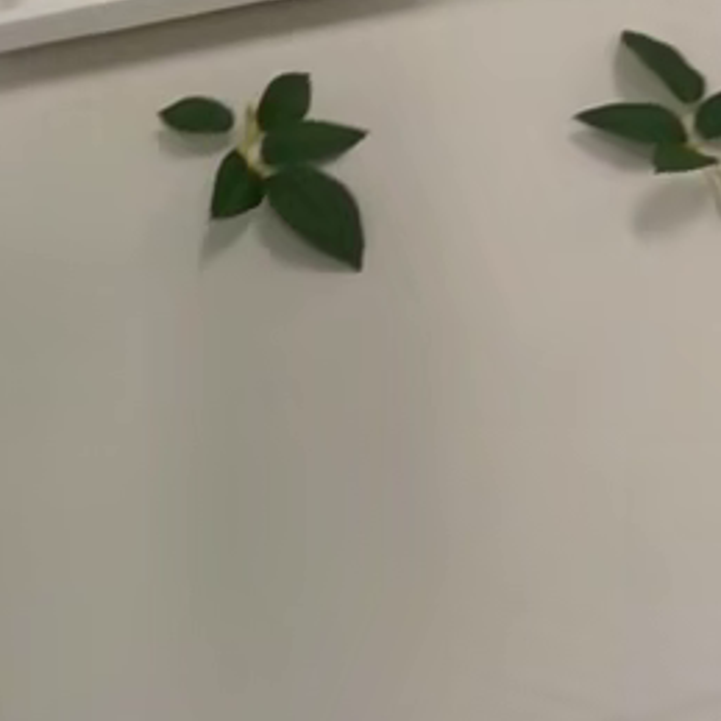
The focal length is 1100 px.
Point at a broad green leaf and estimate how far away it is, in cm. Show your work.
Location: (318, 207)
Edge pixels: (302, 238), (344, 186)
Span in pixels = √((344 − 302)² + (238 − 186)²) = 67 px
Actual span ≈ 3.7 cm
Distance from the camera = focal length × actual span / span in pixels = 1100 × 3.7 / 67 = 60.7 cm
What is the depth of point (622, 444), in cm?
47.1
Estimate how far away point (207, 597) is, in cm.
45.0
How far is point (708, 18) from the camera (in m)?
0.641
